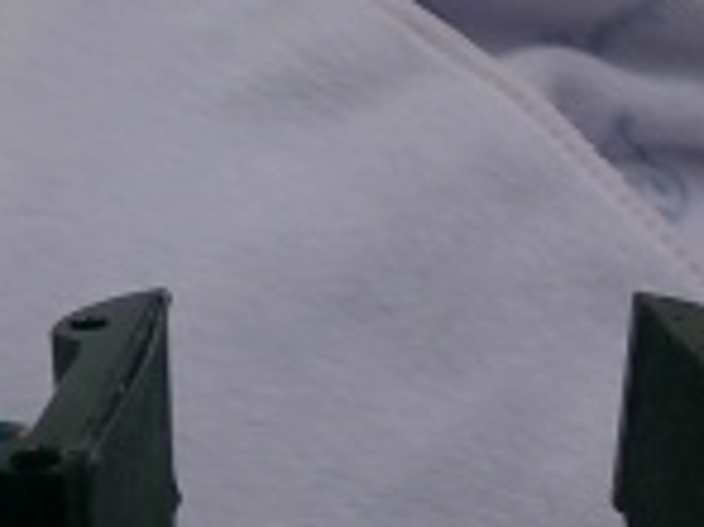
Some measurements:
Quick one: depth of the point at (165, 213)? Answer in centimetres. 16.5 cm
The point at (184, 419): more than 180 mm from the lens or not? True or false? false
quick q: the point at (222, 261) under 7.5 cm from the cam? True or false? false
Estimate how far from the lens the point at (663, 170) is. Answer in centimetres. 18.8 cm
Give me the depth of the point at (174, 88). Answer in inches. 7.1 in
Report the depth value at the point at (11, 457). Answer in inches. 2.8 in
